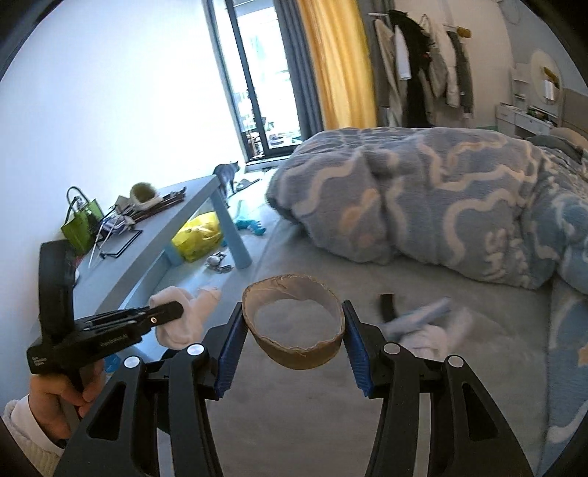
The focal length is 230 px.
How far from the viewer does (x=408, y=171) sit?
277mm

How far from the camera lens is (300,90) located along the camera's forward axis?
1.490 m

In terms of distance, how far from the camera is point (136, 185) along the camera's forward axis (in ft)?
2.174

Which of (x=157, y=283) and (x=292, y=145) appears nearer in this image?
(x=157, y=283)

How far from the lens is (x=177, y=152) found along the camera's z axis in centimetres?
127.5

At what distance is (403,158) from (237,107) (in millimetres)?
2225

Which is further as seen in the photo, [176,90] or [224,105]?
[224,105]

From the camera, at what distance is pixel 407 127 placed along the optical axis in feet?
4.462

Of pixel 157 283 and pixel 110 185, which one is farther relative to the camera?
pixel 157 283

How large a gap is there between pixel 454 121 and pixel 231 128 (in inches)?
83.55

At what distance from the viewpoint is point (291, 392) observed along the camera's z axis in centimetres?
19.5

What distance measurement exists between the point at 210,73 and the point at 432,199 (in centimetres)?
219.9

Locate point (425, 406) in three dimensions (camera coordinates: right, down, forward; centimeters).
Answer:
(12.8, 15.5, 15.0)

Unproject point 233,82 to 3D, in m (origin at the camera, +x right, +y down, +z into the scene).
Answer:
(-0.611, -1.681, 1.780)

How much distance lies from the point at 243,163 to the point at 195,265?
148.2cm

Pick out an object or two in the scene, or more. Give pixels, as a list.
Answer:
- grey cat (226, 176)
- brown cardboard tape ring (294, 326)

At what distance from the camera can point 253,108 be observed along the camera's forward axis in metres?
1.944

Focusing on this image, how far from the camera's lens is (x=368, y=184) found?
27.8 cm
